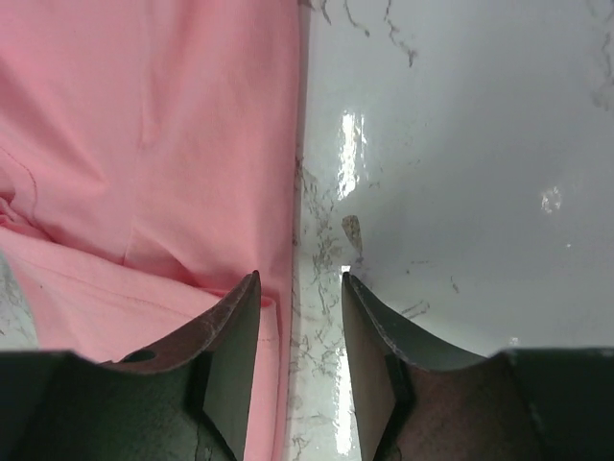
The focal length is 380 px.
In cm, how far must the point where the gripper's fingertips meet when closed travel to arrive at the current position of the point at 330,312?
2.4

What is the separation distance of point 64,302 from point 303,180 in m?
0.188

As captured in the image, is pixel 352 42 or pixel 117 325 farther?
pixel 117 325

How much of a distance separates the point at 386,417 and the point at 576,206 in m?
0.085

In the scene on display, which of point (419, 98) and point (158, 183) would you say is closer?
point (419, 98)

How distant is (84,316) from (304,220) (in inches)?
6.62

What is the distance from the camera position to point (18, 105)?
186 millimetres

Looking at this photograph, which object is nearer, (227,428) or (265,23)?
(227,428)

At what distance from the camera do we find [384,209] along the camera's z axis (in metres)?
0.134

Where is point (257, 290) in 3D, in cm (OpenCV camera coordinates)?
(-1.7, 2.1, 13.5)

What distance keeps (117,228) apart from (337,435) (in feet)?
0.507

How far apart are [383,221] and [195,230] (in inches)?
3.31

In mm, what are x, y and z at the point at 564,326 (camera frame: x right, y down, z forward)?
(84, 31, 121)

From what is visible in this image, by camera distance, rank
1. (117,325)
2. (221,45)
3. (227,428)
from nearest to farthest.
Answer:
(227,428), (221,45), (117,325)

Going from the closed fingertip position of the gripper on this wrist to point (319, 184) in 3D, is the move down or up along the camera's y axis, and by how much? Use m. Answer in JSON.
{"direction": "up", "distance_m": 0.038}

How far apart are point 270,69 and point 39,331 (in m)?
0.277

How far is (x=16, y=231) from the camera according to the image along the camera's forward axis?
210 mm

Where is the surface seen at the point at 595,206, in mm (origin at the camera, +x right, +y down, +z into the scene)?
(82, -7, 105)

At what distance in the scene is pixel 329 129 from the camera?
0.132 m

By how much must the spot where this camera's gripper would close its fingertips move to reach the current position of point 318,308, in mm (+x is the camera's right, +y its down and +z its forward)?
(8, 13, 16)

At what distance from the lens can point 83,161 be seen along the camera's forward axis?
18.6 centimetres

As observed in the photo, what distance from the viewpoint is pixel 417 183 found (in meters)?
0.125

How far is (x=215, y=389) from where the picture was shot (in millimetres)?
73

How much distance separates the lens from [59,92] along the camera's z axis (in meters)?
0.178

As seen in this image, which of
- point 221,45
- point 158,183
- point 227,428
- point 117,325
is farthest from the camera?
point 117,325

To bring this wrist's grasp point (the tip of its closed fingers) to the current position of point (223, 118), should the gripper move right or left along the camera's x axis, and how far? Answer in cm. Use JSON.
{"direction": "left", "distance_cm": 2.9}

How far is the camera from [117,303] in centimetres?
20.4
